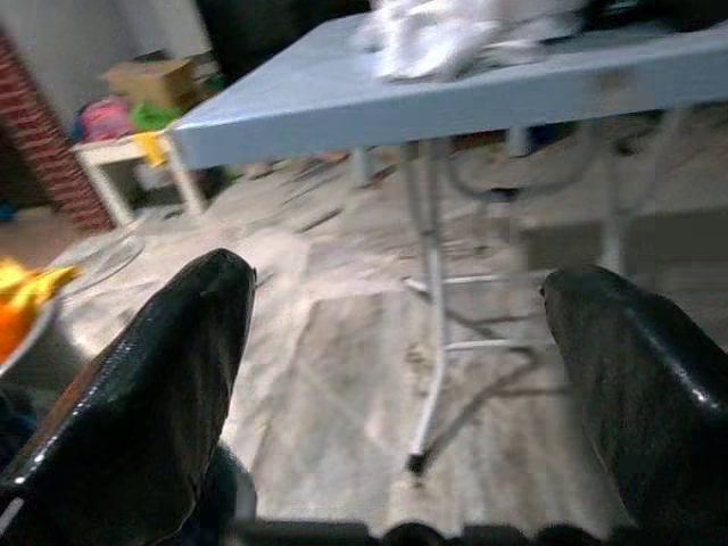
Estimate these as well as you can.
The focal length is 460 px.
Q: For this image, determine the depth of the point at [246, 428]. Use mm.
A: 1041
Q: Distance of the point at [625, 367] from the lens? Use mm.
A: 73
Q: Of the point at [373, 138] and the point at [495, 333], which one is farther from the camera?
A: point at [495, 333]
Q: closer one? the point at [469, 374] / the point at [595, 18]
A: point at [595, 18]
